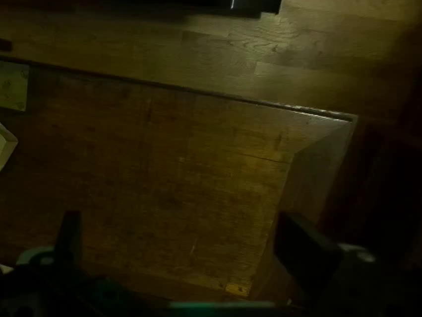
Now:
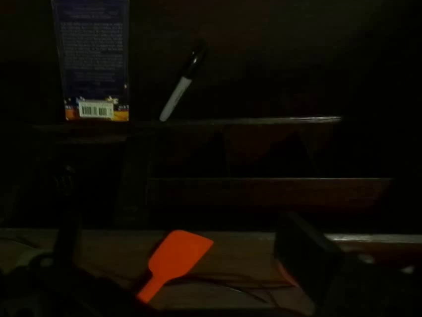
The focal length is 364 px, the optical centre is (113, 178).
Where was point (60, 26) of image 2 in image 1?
out of view
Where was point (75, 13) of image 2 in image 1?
hidden
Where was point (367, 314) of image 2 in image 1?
on the gripper
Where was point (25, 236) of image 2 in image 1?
out of view
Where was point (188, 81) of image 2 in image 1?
out of view
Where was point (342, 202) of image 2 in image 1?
out of view
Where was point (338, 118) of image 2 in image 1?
out of view
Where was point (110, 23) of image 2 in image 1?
hidden
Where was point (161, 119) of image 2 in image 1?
out of view
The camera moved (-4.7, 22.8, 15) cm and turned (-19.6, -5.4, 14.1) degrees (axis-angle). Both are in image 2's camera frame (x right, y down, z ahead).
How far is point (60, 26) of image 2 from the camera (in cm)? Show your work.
Same point in image 1: out of view, so can't triangulate
Depth by eye: about 51.8 cm
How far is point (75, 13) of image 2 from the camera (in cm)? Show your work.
Same point in image 1: hidden, so can't triangulate
Depth by eye: about 50.3 cm
